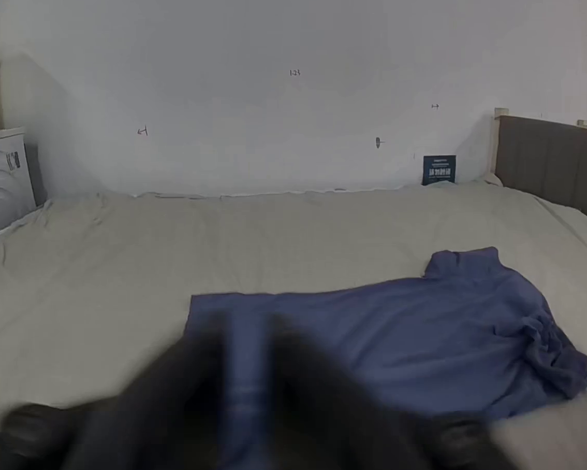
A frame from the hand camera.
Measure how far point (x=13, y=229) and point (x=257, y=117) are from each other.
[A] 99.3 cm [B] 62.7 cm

[A] 99.3 cm

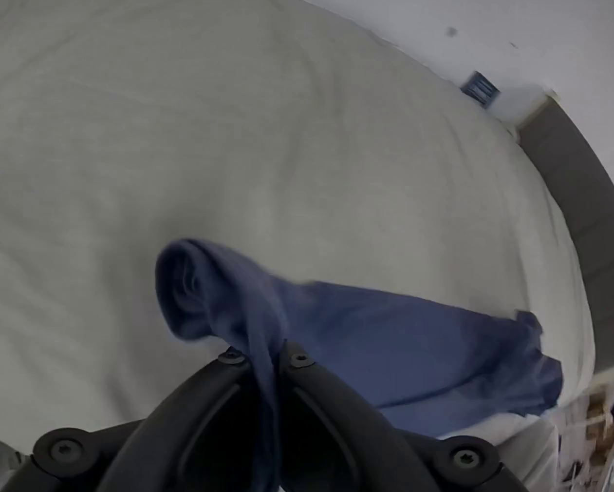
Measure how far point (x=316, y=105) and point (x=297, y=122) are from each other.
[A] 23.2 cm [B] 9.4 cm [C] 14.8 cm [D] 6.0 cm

[D] 6.0 cm

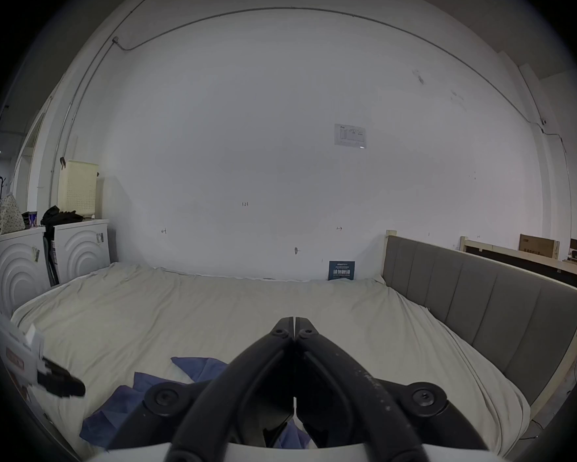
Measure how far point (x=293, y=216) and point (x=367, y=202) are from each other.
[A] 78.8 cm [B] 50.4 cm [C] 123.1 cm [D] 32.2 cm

[B] 50.4 cm

